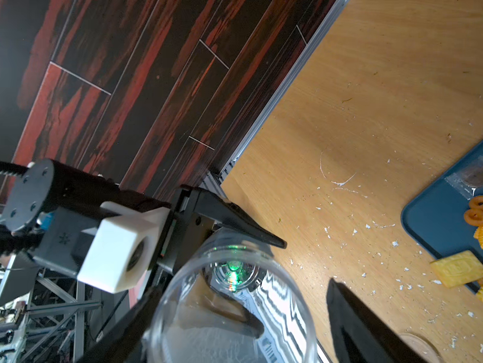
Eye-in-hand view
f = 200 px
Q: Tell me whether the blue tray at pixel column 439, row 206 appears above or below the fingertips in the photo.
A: above
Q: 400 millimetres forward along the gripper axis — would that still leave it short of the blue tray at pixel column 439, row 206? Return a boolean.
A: false
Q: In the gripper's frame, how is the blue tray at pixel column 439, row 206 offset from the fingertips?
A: right: 13 inches / down: 4 inches / forward: 9 inches
